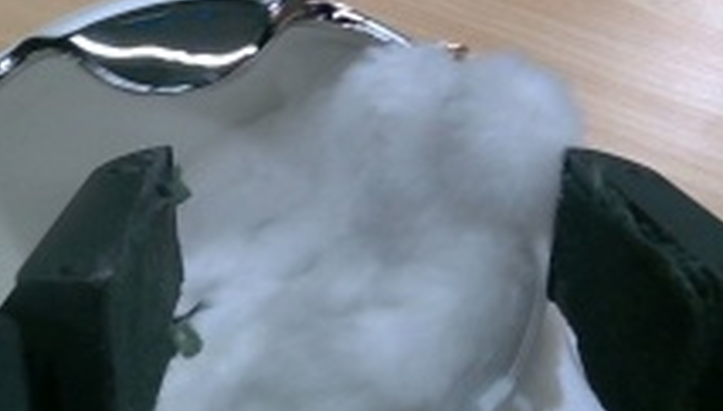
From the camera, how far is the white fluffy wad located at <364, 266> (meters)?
0.110 m
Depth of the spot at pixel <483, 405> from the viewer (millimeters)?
102 mm
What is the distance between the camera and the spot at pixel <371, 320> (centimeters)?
10.2 cm
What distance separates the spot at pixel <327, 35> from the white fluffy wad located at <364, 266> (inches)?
2.2 in
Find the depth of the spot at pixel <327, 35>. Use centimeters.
14.6 cm
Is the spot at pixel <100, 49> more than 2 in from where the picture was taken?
Yes
